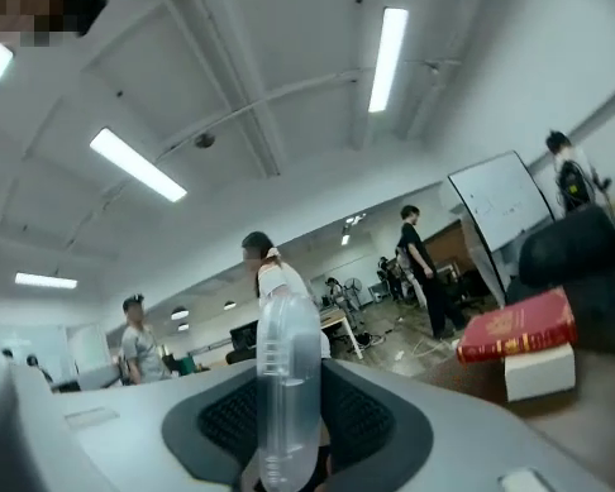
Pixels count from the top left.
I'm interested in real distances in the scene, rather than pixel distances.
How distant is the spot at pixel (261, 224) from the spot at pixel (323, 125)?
They're about 186.8 cm apart.
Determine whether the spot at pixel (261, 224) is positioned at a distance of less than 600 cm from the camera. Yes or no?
yes
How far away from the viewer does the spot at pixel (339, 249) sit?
I'd estimate 526.3 cm.
